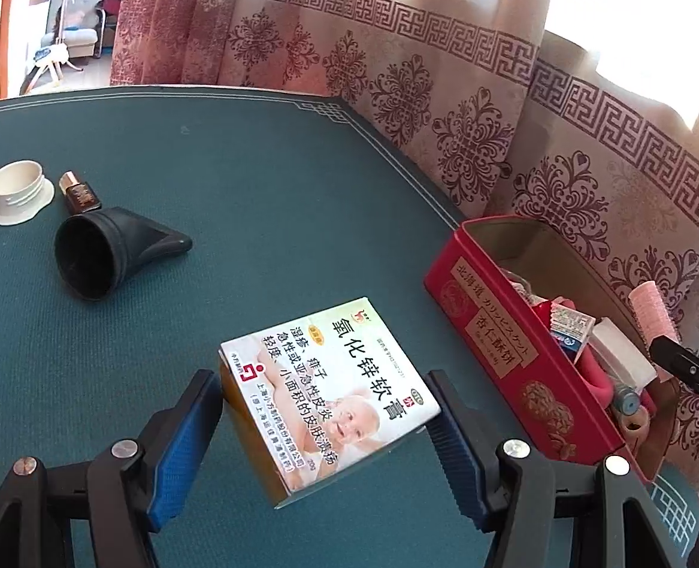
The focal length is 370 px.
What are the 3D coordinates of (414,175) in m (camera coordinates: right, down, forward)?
(0.086, -0.140, 0.456)

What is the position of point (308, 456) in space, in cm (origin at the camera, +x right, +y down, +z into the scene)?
(-0.9, 4.2, 8.2)

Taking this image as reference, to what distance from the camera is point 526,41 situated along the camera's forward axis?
282 millimetres

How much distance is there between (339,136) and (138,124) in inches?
10.08

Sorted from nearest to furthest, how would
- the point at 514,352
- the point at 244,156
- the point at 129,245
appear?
the point at 129,245 → the point at 514,352 → the point at 244,156

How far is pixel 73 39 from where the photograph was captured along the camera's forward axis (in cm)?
222.9

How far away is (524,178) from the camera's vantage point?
1.247 ft

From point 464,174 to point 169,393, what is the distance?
38.2 cm

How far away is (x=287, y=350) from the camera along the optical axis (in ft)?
0.317

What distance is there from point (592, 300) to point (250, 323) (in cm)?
34.2

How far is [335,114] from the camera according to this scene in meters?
0.525

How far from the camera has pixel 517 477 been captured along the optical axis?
0.218ft

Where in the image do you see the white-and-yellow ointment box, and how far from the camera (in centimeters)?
(327,390), 9.3 centimeters

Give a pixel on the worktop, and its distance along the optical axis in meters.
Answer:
(226,169), 0.322 meters

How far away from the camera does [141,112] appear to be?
348 millimetres

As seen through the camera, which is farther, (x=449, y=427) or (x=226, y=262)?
(x=226, y=262)

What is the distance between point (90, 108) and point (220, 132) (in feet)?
0.574

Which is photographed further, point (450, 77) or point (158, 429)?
point (450, 77)

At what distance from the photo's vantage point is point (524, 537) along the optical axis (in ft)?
0.161
